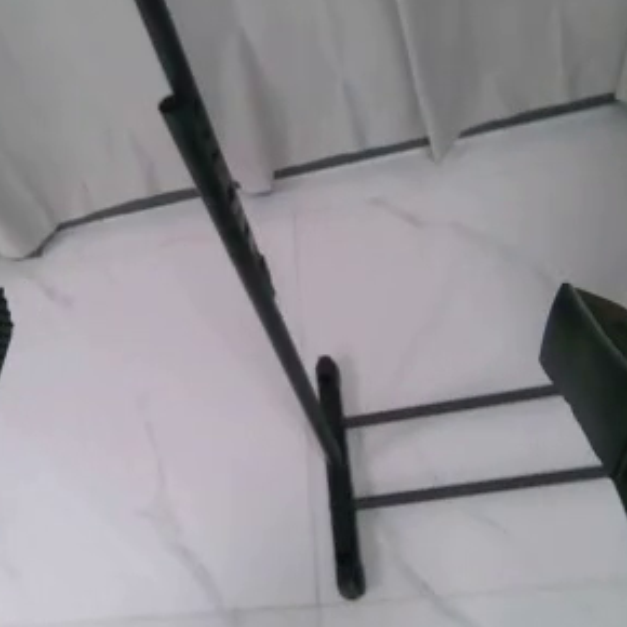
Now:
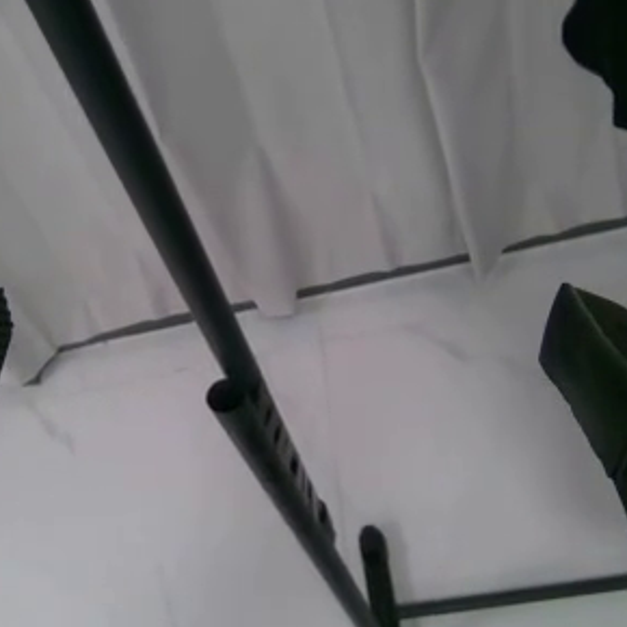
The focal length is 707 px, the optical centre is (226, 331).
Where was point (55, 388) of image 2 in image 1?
[55, 260]
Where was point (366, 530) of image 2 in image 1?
[323, 359]
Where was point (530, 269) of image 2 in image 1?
[483, 152]
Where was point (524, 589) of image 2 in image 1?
[454, 402]
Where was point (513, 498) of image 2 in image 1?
[452, 335]
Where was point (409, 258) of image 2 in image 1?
[375, 140]
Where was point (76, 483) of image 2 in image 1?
[74, 336]
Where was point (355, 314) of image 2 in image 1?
[326, 192]
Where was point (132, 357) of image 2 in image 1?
[126, 233]
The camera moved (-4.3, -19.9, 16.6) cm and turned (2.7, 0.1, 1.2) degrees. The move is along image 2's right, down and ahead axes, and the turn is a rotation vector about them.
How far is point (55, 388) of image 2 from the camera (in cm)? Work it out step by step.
In image 1: (55, 260)
Lens distortion: small
Without the rotation = (55, 260) rotated by (-2.7, -0.1, -1.2) degrees = (53, 297)
Disparity in y = 297 - 388 = -91 px
Pixels from centre = 297 - 331 = -34 px
Depth = (focal length * move down - pixels from centre * move ahead) / disparity = (707 * (-19.9) - (-34) * 16.6) / (-91) = (-14069.3 - (-564.4)) / (-91) = -13504.9 / (-91) = 148.4 cm
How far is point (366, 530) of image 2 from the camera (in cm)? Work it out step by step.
In image 1: (323, 359)
Lens distortion: small
Without the rotation = (323, 359) rotated by (-2.7, -0.1, -1.2) degrees = (323, 390)
Disparity in y = 390 - 530 = -140 px
Pixels from centre = 390 - 331 = 59 px
Depth = (focal length * move down - pixels from centre * move ahead) / disparity = (707 * (-19.9) - 59 * 16.6) / (-140) = (-14069.3 - 979.4) / (-140) = -15048.7 / (-140) = 107.5 cm
